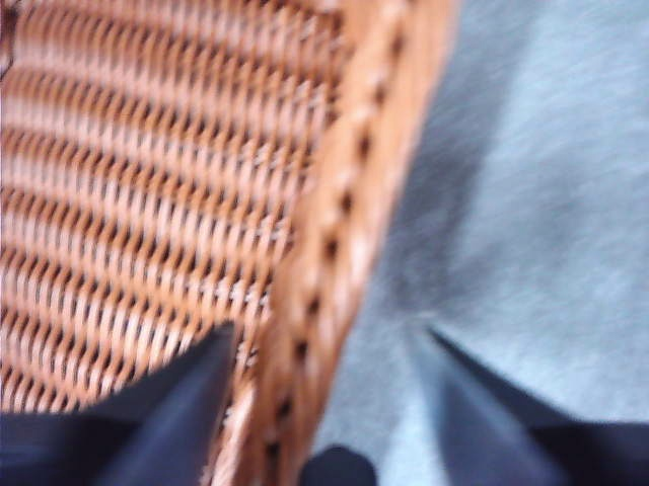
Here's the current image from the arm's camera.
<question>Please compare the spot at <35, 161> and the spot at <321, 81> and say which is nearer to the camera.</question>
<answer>The spot at <321, 81> is in front.</answer>
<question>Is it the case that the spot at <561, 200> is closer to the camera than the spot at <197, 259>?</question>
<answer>yes</answer>
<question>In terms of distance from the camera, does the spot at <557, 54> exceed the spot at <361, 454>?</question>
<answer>no</answer>
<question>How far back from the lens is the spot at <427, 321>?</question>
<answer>Its depth is about 146 millimeters.</answer>
